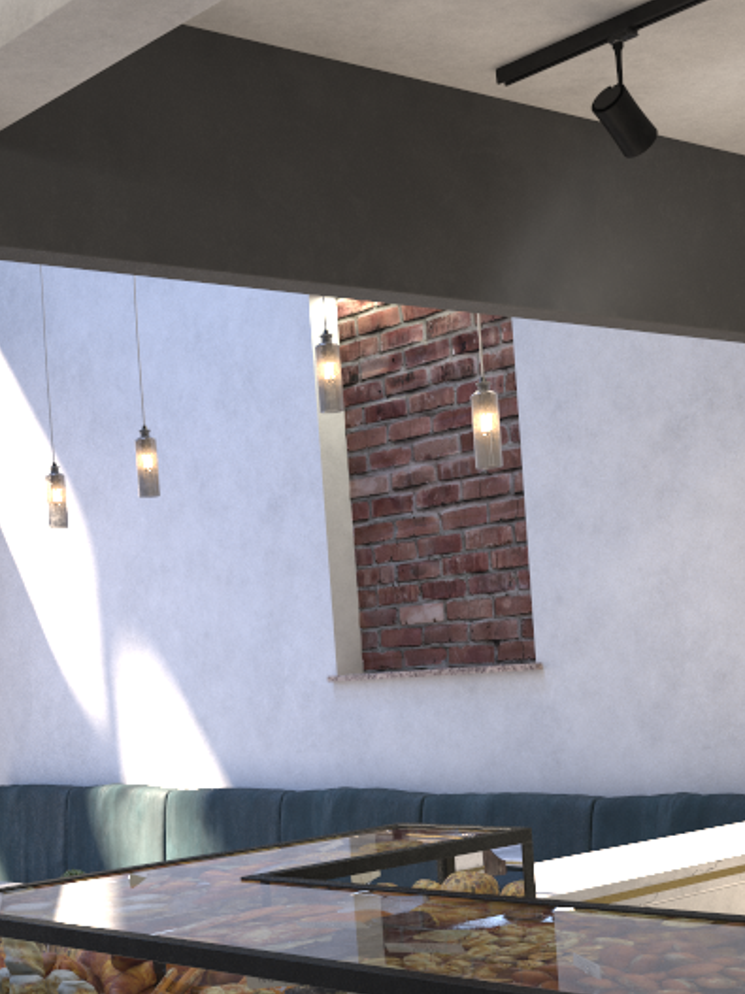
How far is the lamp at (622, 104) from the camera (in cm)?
359.0
